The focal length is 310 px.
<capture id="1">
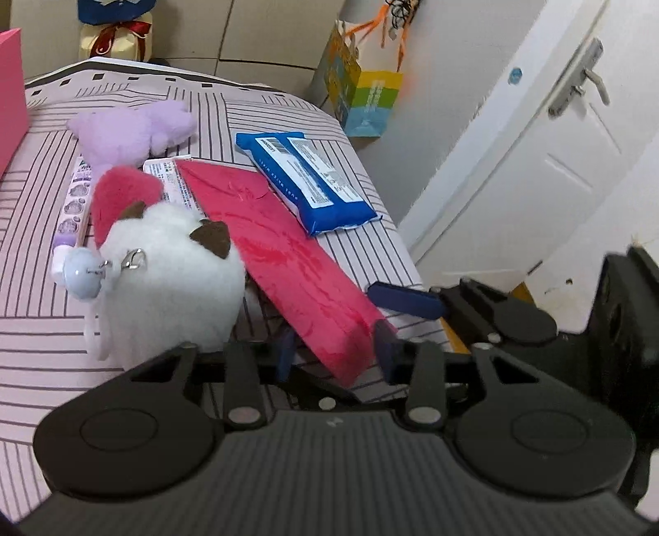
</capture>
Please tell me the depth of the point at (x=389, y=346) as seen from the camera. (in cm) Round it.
Approximately 11 centimetres
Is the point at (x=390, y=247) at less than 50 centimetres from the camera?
Yes
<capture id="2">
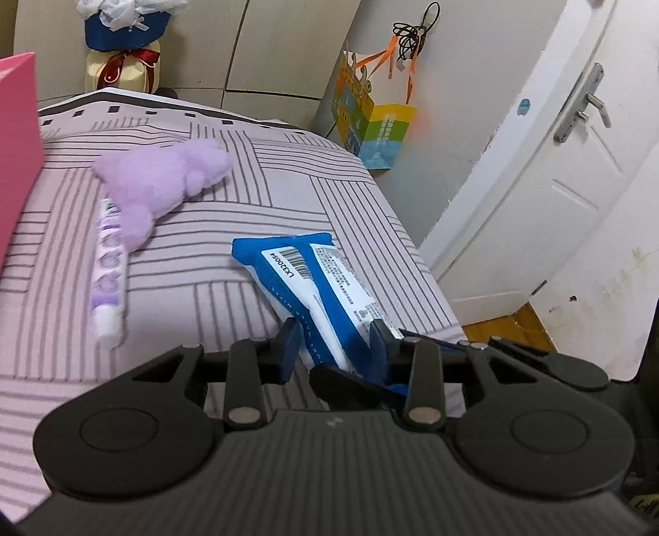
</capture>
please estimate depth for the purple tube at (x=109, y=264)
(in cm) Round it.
Approximately 15 centimetres
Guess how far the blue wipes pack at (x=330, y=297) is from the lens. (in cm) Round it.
Approximately 17 centimetres
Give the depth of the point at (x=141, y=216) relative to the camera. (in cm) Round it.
Approximately 17 centimetres
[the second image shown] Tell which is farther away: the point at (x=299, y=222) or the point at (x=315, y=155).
The point at (x=315, y=155)
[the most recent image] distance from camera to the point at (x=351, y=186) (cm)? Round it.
Approximately 34 centimetres
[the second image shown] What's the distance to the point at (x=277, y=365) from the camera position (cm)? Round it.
Approximately 10 centimetres
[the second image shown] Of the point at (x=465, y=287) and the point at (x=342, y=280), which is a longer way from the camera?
The point at (x=465, y=287)
